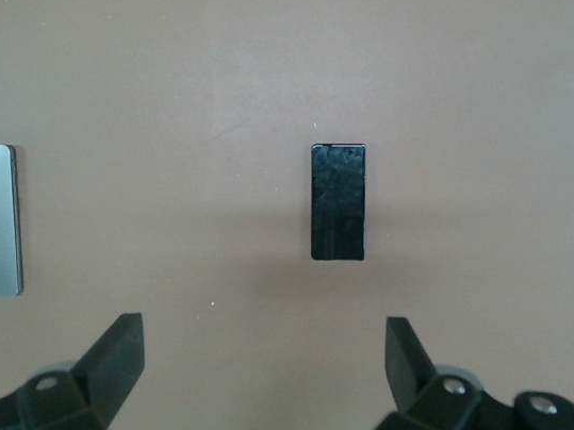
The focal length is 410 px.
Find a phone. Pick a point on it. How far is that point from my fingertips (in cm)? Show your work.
Where the fingertips would meet: pixel (268, 326), depth: about 16.4 cm
Phone: pixel (339, 164), depth: about 55.0 cm
Ahead = object depth - fingertip depth = 55.0 - 16.4 = 38.6 cm
Right of the fingertips: about 6.9 cm
Down from the fingertips: about -7.5 cm
Straight-line distance = sqrt(ahead^2 + right^2 + down^2) = sqrt(38.6^2 + 6.9^2 + (-7.5)^2) = 39.9 cm
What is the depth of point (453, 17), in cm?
53.5
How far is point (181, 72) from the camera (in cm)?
54.6
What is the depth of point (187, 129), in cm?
55.3
